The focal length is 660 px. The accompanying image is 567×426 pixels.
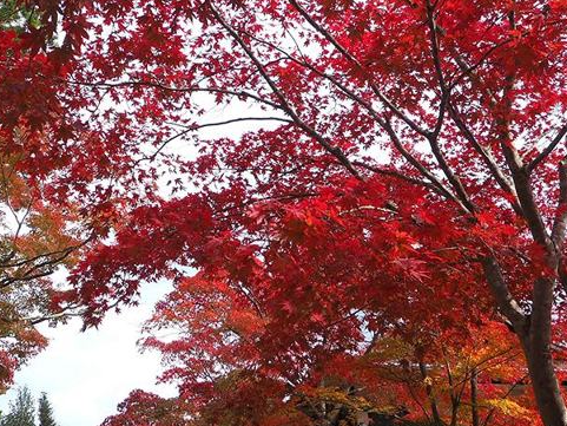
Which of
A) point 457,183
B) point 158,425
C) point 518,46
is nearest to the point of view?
point 518,46

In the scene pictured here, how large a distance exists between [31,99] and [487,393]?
8992 mm

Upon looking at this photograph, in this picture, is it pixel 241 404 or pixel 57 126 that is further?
pixel 241 404

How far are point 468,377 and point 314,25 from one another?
6.49m

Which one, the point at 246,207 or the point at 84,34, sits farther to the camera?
the point at 246,207

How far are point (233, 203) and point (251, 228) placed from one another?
1.65 ft

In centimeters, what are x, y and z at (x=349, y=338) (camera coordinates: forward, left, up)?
(931, -89, -172)

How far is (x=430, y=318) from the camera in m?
7.50

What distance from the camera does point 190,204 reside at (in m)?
7.54

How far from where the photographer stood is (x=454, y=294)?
7266 mm

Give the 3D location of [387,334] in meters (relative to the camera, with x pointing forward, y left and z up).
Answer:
(10.03, -1.51, -1.79)

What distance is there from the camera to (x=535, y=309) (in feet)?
21.1

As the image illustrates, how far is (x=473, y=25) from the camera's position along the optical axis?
19.6ft

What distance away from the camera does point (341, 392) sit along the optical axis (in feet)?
36.7

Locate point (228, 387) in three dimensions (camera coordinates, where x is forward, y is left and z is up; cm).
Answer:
(1484, 126, -388)

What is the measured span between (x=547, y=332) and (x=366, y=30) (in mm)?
3254

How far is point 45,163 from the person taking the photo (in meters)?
7.13

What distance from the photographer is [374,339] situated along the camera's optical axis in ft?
37.5

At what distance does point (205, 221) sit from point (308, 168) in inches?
60.6

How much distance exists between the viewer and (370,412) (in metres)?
12.3

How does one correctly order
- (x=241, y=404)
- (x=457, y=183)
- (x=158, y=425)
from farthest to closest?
(x=158, y=425) → (x=241, y=404) → (x=457, y=183)

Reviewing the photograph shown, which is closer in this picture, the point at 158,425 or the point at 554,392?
the point at 554,392

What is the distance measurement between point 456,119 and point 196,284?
11.8 meters
